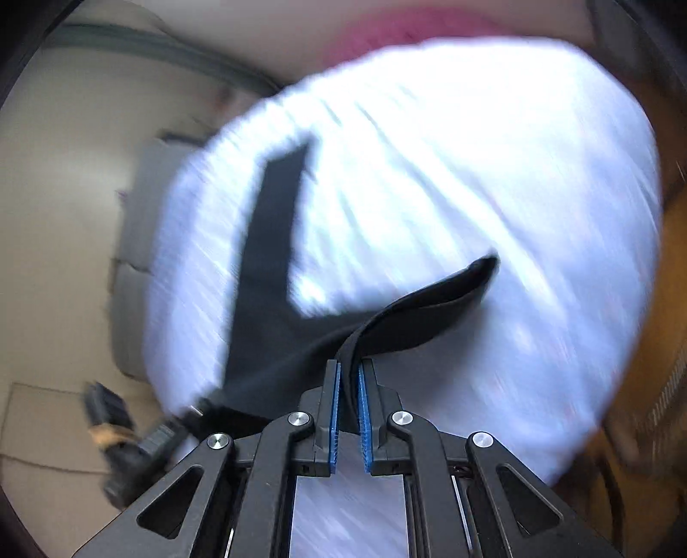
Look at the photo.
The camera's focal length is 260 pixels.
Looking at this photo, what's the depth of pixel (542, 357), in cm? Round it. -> 15 centimetres
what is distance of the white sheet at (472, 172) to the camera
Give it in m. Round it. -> 0.19 metres
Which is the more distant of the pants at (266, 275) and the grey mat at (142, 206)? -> The grey mat
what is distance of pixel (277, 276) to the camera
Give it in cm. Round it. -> 37 centimetres
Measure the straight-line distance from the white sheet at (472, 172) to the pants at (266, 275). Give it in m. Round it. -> 0.31 metres
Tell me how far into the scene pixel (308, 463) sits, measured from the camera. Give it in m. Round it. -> 0.06 metres
